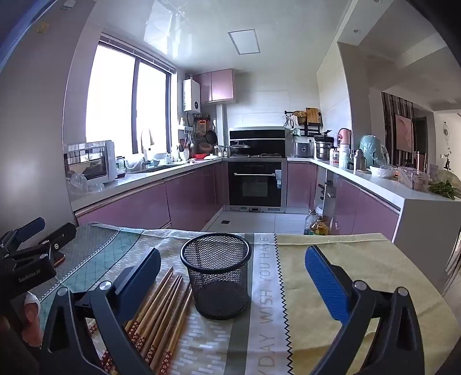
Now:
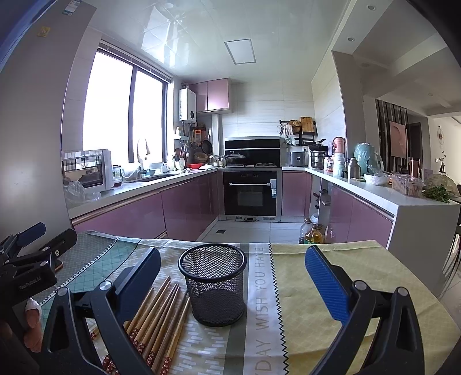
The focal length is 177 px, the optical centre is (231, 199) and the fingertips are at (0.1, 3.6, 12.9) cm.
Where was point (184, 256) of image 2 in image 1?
[186, 246]
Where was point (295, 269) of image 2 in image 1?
[300, 261]
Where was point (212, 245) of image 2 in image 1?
[216, 235]
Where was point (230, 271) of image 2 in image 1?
[234, 262]
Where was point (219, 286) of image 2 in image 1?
[223, 277]
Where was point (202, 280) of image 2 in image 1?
[205, 271]
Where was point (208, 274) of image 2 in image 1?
[211, 264]
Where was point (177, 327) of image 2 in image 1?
[179, 319]
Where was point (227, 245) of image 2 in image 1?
[231, 235]
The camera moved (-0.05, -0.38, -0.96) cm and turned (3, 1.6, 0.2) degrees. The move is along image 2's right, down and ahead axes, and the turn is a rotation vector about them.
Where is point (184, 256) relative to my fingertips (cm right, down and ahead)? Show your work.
Same point in image 1: (186, 246)
Lens distortion: small
Corrected for the turn = (186, 246) rotated by (-3, -1.6, -0.2) degrees = (180, 257)
Disparity in x = 180 - 184 = -4 px, too small to triangulate
Depth by eye: about 23.3 cm
Right of the camera: about -6.7 cm
Down from the camera: about 7.9 cm
From the fingertips = (right, down, depth) - fingertips = (-6.7, 7.9, 23.3) - (0.1, 3.6, 12.9) = (-6.8, 4.3, 10.4) cm
If I closed now, would that point be between the fingertips? no
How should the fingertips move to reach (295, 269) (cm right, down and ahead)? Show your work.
Same point in image 1: (300, 261)
Lens distortion: too large to triangulate
Depth by eye: about 32.7 cm
Right of the camera: about 13.0 cm
Down from the camera: about 14.3 cm
From the fingertips = (right, down, depth) - fingertips = (13.0, 14.3, 32.7) - (0.1, 3.6, 12.9) = (12.9, 10.7, 19.8) cm
If I closed now, would that point be between the fingertips? no
